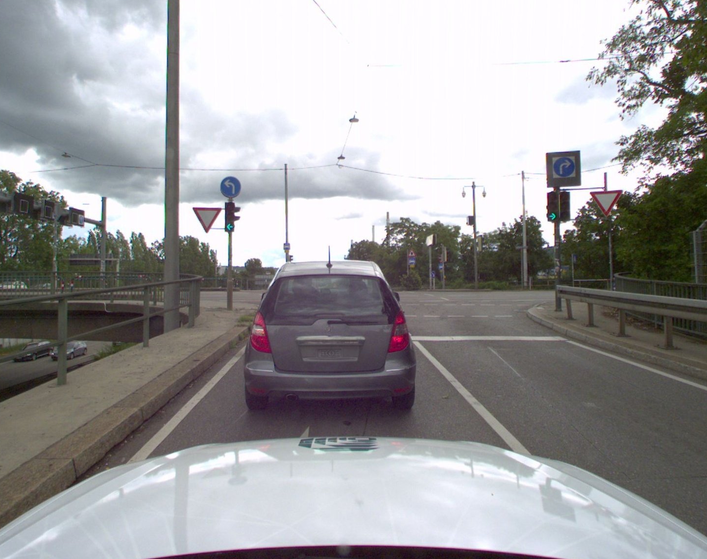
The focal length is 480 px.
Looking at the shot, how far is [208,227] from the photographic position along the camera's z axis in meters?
13.5

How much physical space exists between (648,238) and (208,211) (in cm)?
1284

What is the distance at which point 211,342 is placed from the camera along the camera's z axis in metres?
8.05

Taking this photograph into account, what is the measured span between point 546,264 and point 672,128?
36657 millimetres

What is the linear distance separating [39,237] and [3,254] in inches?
358

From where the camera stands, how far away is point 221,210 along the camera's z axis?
13.6 metres

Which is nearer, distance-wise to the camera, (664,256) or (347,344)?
(347,344)

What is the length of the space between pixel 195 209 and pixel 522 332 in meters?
9.24

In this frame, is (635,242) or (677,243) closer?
(677,243)

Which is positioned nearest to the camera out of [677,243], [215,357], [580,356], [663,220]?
[215,357]

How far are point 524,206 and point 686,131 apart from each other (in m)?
28.2

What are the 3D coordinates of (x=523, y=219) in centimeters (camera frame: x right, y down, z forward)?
(1705, -602, 4887)

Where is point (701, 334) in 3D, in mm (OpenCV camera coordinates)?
(6034, 926, 8661)

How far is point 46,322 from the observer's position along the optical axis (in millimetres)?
16341

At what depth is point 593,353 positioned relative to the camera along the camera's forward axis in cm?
814

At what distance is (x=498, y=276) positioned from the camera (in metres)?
50.8

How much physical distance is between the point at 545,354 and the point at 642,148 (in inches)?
571

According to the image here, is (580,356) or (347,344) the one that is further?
(580,356)

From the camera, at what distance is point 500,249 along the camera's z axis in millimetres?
53693

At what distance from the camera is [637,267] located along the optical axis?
14323 millimetres

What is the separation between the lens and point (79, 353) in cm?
4588

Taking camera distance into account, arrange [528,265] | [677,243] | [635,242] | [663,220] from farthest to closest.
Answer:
[528,265], [635,242], [663,220], [677,243]

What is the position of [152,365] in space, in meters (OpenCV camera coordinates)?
(-2.67, 1.10, 6.18)
